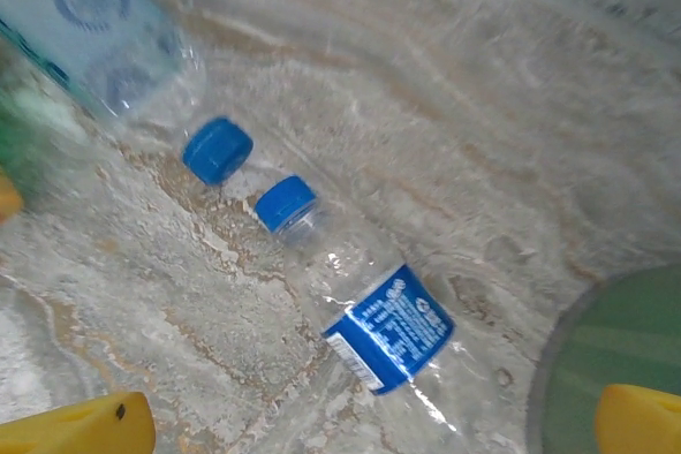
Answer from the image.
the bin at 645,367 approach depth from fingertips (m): 0.096
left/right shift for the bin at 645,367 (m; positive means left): -0.130
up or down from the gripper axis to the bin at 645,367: down
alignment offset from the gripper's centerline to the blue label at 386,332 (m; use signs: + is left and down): [-0.007, 0.054]
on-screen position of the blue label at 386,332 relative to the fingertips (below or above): above
